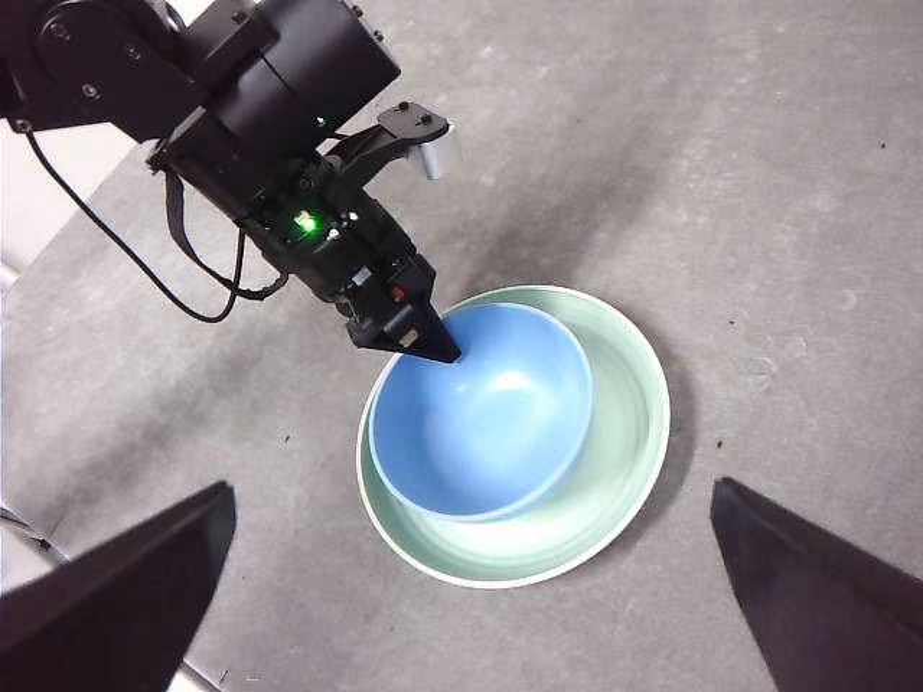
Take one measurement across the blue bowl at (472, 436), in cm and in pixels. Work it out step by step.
Real size ≈ 13.3 cm
Edge pixels: (390, 488), (575, 342)
Apparent size = √((575 - 390)² + (488 - 342)²) = 236 px
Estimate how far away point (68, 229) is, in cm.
75.0
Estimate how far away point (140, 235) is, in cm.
69.1
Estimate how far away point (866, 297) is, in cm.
37.9
